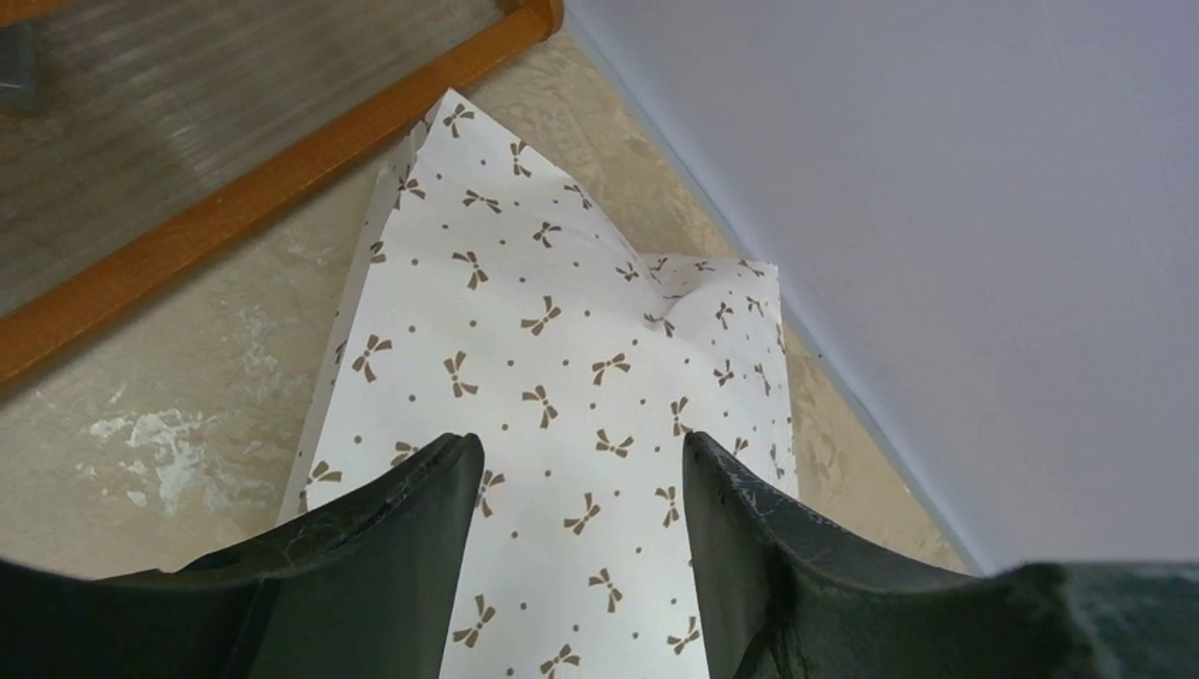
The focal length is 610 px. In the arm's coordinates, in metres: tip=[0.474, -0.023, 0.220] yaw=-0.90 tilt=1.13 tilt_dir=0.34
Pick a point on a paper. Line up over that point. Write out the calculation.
Paper: pixel (560, 345)
Spot straight below the gripper: (366, 449)
Offset right in the picture ~ 0.046 m
Offset up in the picture ~ 0.042 m
Picture right, in the arm's axes = (cos(yaw), sin(yaw)) = (cos(-0.90), sin(-0.90)) = (0.622, -0.783)
Picture up, in the arm's axes = (-sin(yaw), cos(yaw)) = (0.783, 0.622)
Move = offset right * picture right + offset up * picture up = 0.046 * (0.622, -0.783) + 0.042 * (0.783, 0.622) = (0.061, -0.010) m
New position = tip + move = (0.474, -0.023) + (0.061, -0.010) = (0.535, -0.033) m
Length of the move = sqrt(0.061**2 + (-0.010)**2) = 0.062 m
Lined up before the move (within 0.02 m)? 0.062 >= 0.02, so no
